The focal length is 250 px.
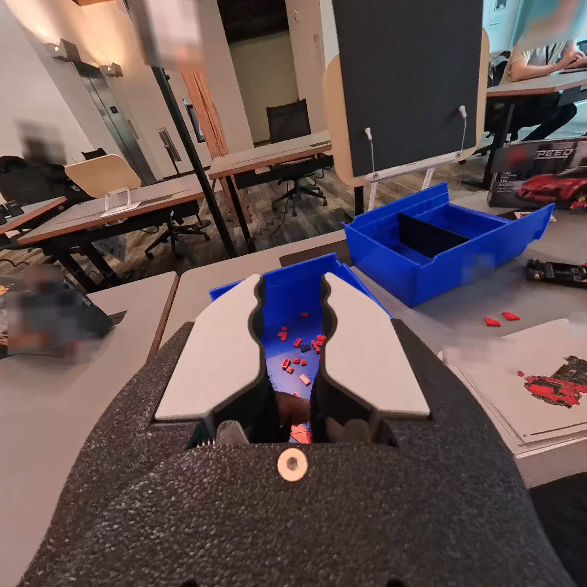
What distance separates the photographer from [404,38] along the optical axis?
1.515 feet

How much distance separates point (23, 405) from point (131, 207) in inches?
58.67

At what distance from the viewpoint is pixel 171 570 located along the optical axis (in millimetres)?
38

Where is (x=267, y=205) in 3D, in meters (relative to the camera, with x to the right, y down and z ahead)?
(-0.352, -1.174, 3.278)

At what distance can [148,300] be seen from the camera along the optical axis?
58.4 centimetres

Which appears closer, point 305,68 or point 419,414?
point 419,414

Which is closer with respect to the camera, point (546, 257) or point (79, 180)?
point (546, 257)

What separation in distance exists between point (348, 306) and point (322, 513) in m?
0.068

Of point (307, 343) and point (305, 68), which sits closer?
point (307, 343)

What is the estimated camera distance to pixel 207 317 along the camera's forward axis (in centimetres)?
9.6

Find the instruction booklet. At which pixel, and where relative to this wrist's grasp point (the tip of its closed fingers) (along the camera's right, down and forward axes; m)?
[524, 390], offset (0.272, 0.123, 0.145)

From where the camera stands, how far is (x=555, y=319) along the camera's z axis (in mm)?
360

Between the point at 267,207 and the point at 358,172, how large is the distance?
2839 mm

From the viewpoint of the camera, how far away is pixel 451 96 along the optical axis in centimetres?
50.7

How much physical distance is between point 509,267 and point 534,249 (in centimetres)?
9.1

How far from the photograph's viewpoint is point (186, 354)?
80 mm

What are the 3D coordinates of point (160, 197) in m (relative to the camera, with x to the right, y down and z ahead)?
(-0.895, -0.643, 1.656)

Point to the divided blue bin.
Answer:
[444,244]

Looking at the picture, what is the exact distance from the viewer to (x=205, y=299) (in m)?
0.566

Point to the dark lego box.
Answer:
[537,178]
